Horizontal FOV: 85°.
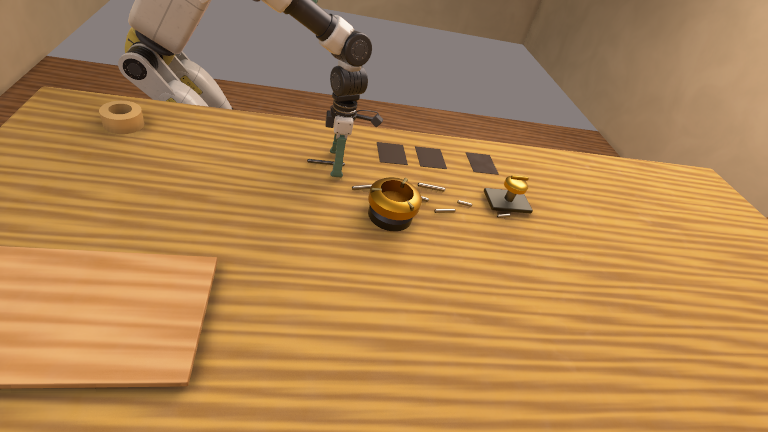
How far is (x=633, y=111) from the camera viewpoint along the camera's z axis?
3.47 m

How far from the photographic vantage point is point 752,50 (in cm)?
258.3

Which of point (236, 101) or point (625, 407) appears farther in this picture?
point (236, 101)

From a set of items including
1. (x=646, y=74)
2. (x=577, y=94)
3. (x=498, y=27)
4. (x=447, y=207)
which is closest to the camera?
(x=447, y=207)

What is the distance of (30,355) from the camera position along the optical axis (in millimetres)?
660

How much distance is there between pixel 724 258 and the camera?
1.28m

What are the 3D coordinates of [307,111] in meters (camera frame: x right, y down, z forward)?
(-0.562, -0.768, 3.071)

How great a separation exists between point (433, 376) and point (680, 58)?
341.3 cm

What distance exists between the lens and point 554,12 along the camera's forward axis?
15.368 ft

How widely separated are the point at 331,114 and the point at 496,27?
15.642 ft

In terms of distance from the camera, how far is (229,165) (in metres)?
1.13

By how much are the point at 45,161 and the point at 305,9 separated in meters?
0.72

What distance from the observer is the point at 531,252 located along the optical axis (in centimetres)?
112.1

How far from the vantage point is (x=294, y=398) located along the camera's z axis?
719mm

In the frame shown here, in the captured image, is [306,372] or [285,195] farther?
[285,195]

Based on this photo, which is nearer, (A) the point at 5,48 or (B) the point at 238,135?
(B) the point at 238,135

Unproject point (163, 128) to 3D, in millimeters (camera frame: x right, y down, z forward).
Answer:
(-627, -249, 1188)

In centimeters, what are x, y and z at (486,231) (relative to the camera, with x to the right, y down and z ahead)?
(28.1, 4.3, 114.7)

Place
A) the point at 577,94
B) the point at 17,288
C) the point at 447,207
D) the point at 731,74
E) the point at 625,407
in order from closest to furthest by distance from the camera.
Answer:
the point at 17,288 → the point at 625,407 → the point at 447,207 → the point at 731,74 → the point at 577,94

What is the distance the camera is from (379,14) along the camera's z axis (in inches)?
192.22

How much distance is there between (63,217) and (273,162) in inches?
19.45

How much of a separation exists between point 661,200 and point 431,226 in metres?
0.92

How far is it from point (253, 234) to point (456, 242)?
19.96 inches
